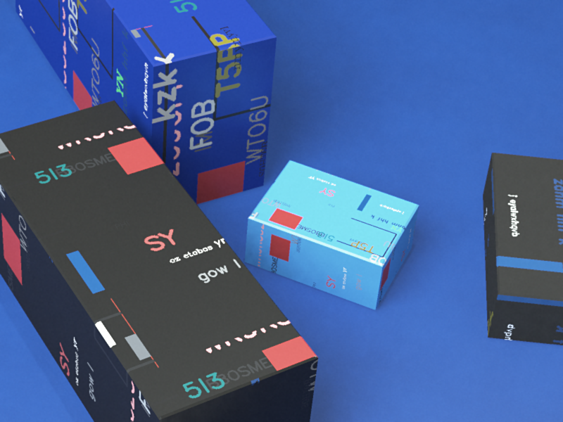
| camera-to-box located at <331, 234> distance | 0.693 m |
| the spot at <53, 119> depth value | 0.689 m |
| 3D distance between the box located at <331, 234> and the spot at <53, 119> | 0.132 m |
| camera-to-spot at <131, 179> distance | 0.663 m |
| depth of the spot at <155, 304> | 0.609 m |
